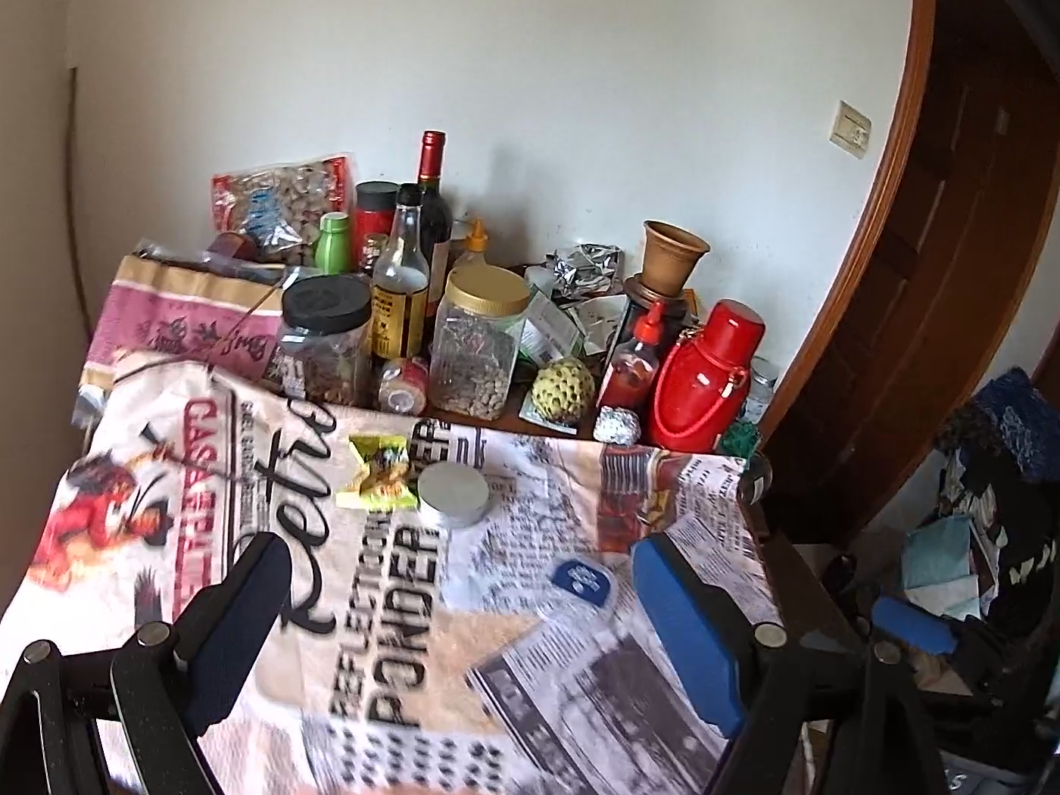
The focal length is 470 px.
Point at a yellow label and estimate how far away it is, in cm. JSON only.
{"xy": [398, 322], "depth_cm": 53.6}
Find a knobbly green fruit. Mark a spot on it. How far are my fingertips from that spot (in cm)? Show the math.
Where the fingertips would meet: pixel (461, 533), depth ≈ 13.1 cm
Knobbly green fruit: pixel (563, 382), depth ≈ 52.2 cm
Forward = object depth - fingertip depth = 52.2 - 13.1 = 39.1 cm
Right of the fingertips ≈ 11.6 cm
Down from the fingertips ≈ -6.9 cm
Distance = sqrt(forward^2 + right^2 + down^2) = sqrt(39.1^2 + 11.6^2 + (-6.9)^2) = 41.4 cm
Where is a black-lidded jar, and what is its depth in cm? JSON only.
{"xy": [321, 341], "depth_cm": 42.3}
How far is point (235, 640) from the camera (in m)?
0.078
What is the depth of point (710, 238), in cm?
67.6
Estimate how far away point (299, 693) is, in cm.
28.9
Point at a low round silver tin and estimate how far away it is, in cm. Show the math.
Location: (453, 493)
Opposite edges: (419, 495), (490, 495)
Size in pixels = 490 - 419 = 71 px
Physical size ≈ 6.7 cm
Depth = focal length * physical size / size in pixels = 470 * 6.7 / 71 = 44.4 cm
